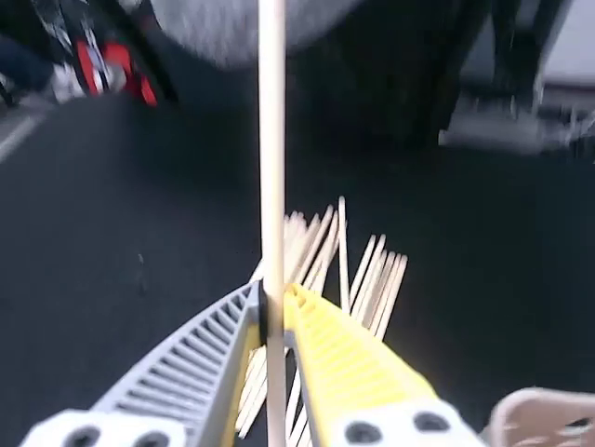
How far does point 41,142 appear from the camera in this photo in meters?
0.487

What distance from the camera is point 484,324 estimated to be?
0.323m

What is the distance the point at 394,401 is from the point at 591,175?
0.440 m

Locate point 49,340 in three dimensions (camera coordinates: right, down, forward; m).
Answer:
(-0.185, 0.095, 0.330)

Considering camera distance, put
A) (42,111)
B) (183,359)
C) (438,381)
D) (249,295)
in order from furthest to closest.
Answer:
(42,111)
(438,381)
(249,295)
(183,359)

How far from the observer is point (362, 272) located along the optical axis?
35.6 cm

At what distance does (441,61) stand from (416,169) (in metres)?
0.172

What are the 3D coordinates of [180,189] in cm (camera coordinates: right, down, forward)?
(-10.8, -2.9, 42.8)

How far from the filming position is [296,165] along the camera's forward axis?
1.456ft

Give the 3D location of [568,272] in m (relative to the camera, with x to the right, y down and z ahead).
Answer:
(0.230, 0.044, 0.348)

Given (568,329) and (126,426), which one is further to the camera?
(568,329)

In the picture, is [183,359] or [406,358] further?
[406,358]

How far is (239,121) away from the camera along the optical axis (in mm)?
495

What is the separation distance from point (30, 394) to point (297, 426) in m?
0.194

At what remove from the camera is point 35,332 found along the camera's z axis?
33.4cm

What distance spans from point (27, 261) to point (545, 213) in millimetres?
469

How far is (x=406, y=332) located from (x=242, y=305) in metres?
0.235

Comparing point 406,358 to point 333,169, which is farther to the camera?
point 333,169

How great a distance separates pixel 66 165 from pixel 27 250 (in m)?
0.112

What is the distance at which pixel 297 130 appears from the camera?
48.0cm

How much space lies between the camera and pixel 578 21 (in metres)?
1.212

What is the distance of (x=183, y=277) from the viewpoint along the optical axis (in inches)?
14.23

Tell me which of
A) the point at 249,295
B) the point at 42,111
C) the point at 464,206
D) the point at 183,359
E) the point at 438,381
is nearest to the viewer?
the point at 183,359
